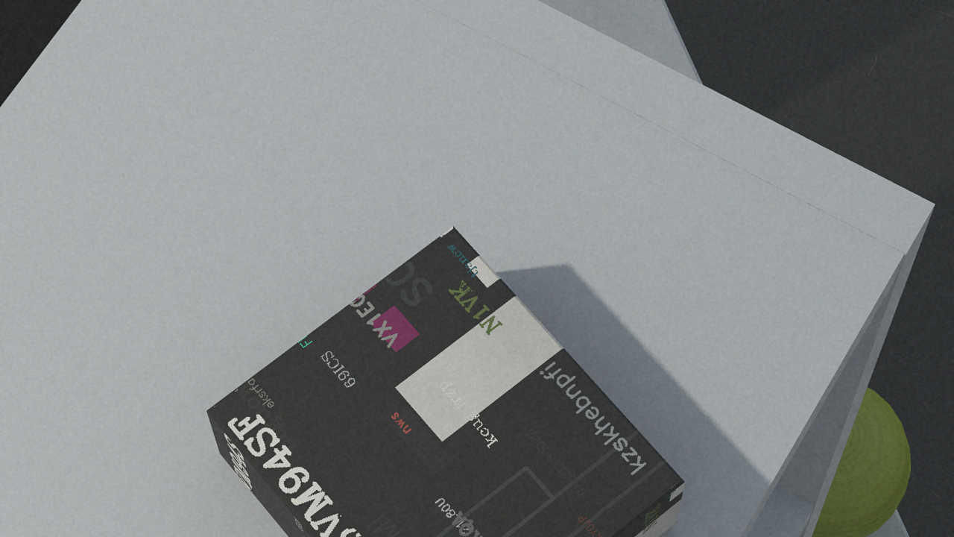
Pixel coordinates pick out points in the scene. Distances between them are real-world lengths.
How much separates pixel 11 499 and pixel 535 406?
5.46 inches

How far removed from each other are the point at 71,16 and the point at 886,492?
1.569 ft

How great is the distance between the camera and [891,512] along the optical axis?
41.18 inches

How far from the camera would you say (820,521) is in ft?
3.388

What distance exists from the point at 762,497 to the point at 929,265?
3.922 feet

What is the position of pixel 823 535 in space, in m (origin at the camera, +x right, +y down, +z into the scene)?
(0.147, 0.113, 1.039)

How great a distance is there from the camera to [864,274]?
0.654 m

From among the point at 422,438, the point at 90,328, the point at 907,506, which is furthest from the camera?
the point at 907,506

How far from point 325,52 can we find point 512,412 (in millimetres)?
134

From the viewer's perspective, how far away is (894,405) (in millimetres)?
1751

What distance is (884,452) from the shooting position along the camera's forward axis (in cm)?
103.2

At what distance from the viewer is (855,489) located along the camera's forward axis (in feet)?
3.369

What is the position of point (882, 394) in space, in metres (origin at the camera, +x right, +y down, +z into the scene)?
(0.289, 0.090, 1.754)

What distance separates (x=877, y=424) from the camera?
3.399 ft

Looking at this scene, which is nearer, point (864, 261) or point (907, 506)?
point (864, 261)

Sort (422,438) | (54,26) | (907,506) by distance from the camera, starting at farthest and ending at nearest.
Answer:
(907,506) → (54,26) → (422,438)

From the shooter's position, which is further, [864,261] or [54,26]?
[54,26]

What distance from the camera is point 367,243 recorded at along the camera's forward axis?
65.9 centimetres

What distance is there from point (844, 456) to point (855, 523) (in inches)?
1.21

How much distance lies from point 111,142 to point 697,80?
54.7 centimetres

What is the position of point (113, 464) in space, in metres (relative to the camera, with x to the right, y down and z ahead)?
(-0.094, 0.050, 0.634)

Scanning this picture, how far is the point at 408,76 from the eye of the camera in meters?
0.679

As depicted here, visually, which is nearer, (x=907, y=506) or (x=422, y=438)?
(x=422, y=438)
